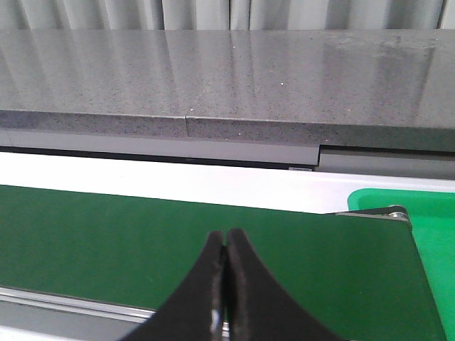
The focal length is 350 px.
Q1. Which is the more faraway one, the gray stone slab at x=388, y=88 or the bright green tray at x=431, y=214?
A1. The gray stone slab

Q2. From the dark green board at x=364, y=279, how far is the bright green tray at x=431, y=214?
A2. 0.225 meters

